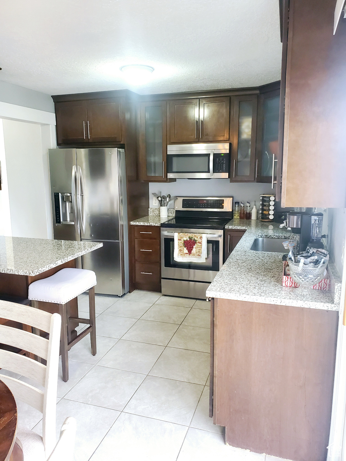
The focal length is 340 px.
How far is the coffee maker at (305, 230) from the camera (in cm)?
205.9
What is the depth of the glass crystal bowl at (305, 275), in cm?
163.7
